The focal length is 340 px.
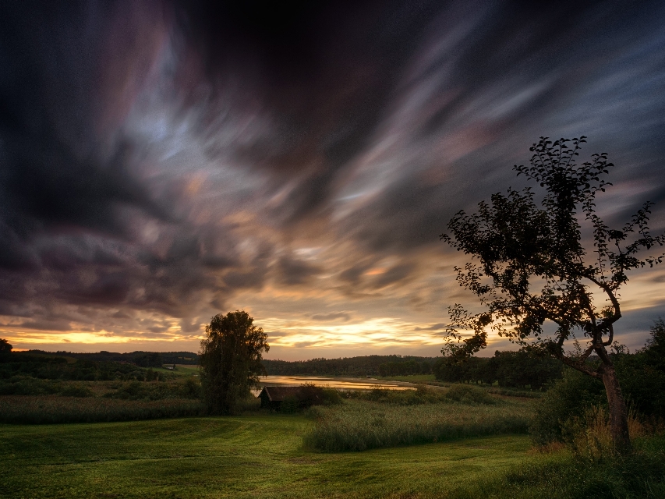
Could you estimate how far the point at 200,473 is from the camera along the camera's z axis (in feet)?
54.4

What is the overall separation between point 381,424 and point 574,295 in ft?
81.2

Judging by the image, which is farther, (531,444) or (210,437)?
(210,437)

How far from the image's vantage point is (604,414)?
49.9 ft

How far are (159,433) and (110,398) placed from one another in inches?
1228

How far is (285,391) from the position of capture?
195 ft

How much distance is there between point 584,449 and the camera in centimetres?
1224

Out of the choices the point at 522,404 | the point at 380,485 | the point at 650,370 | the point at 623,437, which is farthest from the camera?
the point at 522,404

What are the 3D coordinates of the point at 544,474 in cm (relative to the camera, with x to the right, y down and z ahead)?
(637, 680, 1051)

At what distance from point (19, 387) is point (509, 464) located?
73890 mm

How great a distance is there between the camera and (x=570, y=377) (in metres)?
19.4

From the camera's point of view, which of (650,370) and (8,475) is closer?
(8,475)

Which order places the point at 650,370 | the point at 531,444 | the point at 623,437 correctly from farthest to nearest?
the point at 531,444
the point at 650,370
the point at 623,437

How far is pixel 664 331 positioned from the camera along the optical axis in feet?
75.7

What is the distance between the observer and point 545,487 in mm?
9127

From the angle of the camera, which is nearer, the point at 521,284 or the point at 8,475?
the point at 521,284

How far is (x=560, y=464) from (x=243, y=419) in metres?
39.5

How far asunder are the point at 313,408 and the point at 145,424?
989 inches

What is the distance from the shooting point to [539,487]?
9.22m

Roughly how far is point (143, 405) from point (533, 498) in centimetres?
4869

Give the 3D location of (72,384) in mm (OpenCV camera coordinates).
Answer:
(-52007, 27021, 65965)

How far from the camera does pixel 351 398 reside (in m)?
68.8

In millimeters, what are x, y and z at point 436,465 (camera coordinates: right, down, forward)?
(5151, 10783, 17120)
